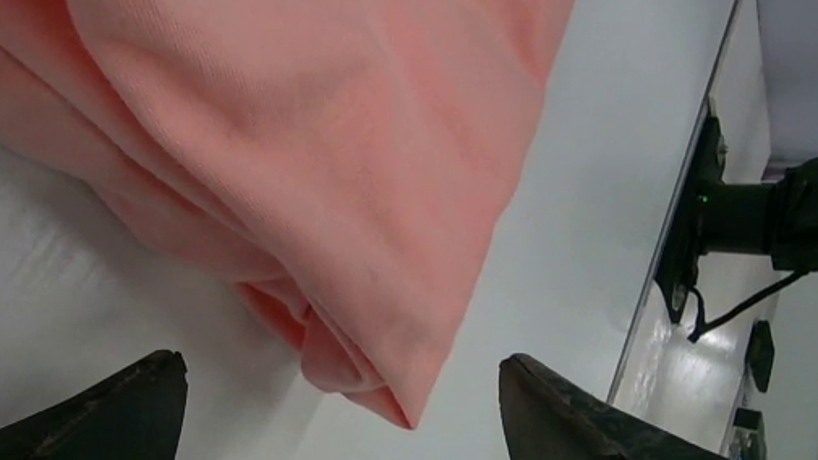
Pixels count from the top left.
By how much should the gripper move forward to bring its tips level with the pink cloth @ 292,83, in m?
0.033
